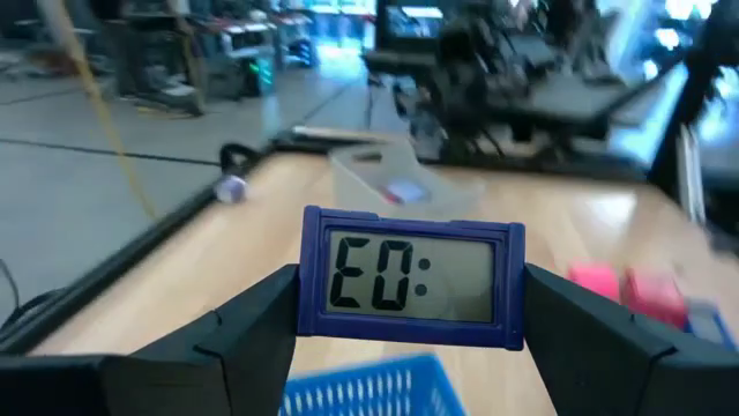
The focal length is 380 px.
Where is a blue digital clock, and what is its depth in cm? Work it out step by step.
Position in the image: (409, 281)
Edges: (300, 270), (522, 285)
Size in the image = √((522 − 300)² + (285 − 270)²) = 223 px
Real size ≈ 5.9 cm
Distance from the camera = focal length × real size ÷ size in the image = 380 × 5.9 ÷ 223 = 10.1 cm
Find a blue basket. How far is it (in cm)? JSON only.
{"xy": [396, 387], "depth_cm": 26.9}
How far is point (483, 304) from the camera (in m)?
0.100
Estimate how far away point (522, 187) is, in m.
0.656
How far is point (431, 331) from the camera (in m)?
0.097
